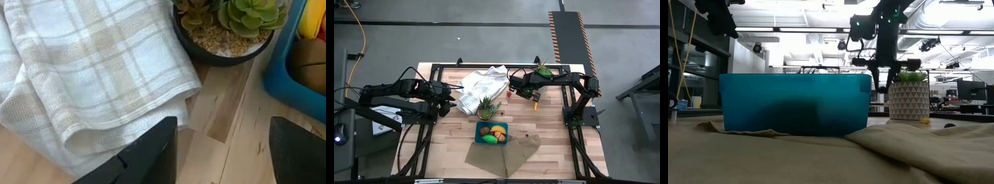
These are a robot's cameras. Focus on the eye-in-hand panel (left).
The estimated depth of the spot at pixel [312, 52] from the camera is thirty centimetres.
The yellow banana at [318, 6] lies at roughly thirty-three centimetres from the camera.
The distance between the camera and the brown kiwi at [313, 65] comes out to thirty centimetres.
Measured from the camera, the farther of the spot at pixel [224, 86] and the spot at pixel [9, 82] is the spot at pixel [224, 86].
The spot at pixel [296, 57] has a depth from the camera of thirty-one centimetres.
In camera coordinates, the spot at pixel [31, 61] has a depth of twenty-seven centimetres.
